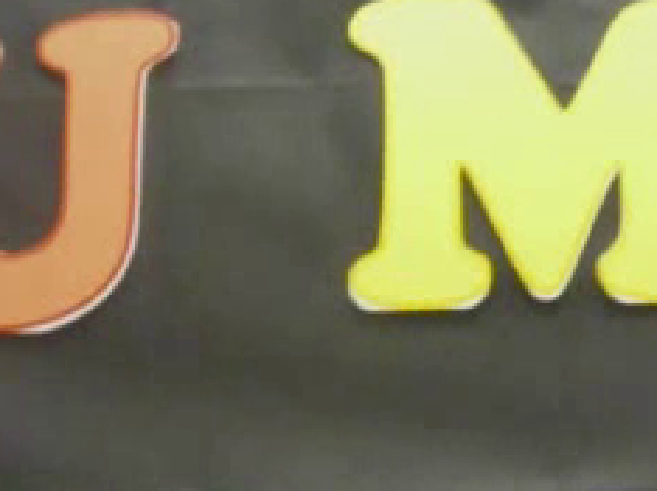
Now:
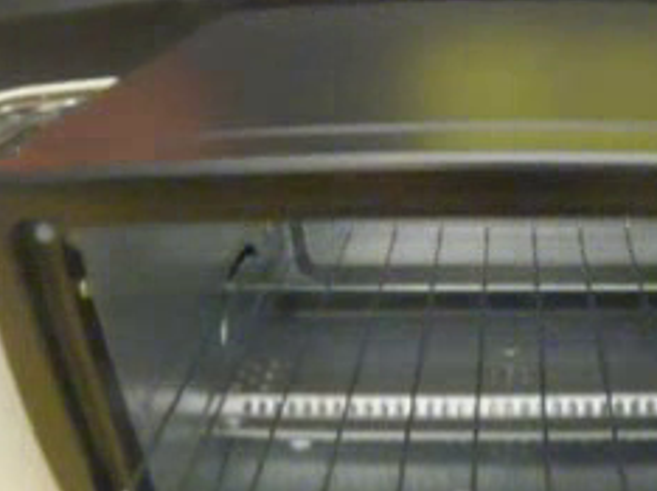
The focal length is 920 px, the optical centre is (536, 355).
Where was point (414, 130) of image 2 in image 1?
out of view
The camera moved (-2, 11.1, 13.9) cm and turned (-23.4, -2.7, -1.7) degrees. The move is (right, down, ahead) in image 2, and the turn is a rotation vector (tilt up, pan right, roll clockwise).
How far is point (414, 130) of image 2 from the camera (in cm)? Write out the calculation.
Same point in image 1: out of view, so can't triangulate
Depth ≈ 21.1 cm
